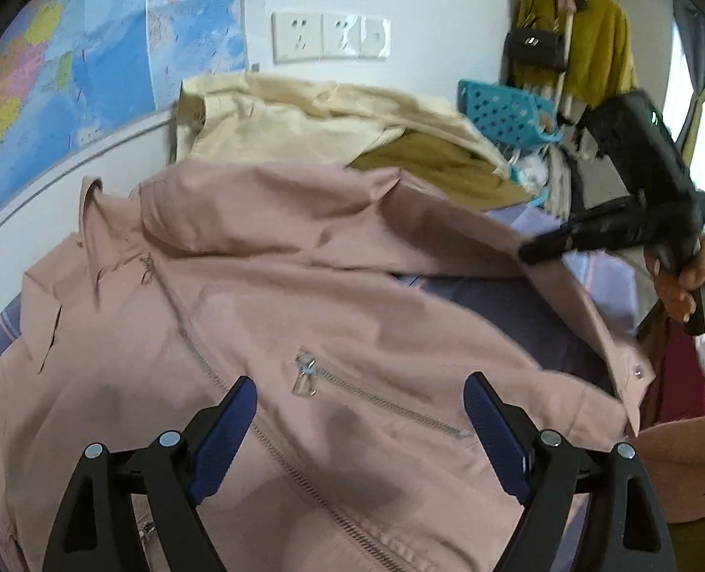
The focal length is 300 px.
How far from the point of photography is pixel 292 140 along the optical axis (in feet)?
0.849

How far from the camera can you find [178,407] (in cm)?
15.5

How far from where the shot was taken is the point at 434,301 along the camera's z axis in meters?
0.206

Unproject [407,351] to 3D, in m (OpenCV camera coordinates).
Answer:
(0.036, 0.043, 0.188)

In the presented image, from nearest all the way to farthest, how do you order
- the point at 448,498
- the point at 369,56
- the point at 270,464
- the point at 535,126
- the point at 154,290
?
the point at 448,498, the point at 270,464, the point at 154,290, the point at 369,56, the point at 535,126

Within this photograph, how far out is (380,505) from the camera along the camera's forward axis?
12.2 centimetres

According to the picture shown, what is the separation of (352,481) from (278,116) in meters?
0.297

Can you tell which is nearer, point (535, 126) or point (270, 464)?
point (270, 464)

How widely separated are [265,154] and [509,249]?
232 millimetres

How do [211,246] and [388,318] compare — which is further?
[211,246]

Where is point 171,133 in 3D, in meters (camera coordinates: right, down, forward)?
(-0.231, -0.197, 0.292)

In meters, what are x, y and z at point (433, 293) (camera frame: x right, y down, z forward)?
(0.066, 0.006, 0.237)

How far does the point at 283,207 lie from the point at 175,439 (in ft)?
0.745

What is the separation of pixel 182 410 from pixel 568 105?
1.307 m

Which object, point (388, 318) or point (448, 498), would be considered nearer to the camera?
point (448, 498)

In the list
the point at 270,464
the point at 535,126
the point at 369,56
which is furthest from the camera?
the point at 535,126

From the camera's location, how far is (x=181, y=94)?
24.7cm

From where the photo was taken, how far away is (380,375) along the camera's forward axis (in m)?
0.181

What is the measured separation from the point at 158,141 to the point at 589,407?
19.58 inches

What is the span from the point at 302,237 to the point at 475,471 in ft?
0.752

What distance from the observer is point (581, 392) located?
0.454ft

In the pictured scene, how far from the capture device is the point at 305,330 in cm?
20.9

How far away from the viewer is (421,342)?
0.190m
